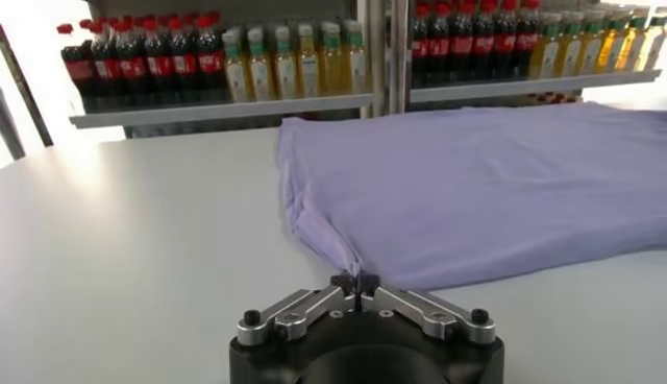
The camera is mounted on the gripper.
How much greater is the camera distance to the point at (167, 194) than to the point at (521, 367)? 18.7cm
From this vantage point, how far off is the point at (465, 45)? 105.1cm
Which of the point at (195, 88) or the point at (420, 174) is the shorter distance from the camera? the point at (420, 174)
Say which is more distant from the camera: the point at (606, 120) or the point at (315, 211). the point at (606, 120)
Estimate the real-world distance between the point at (315, 211) and the point at (195, 88). 86.7cm
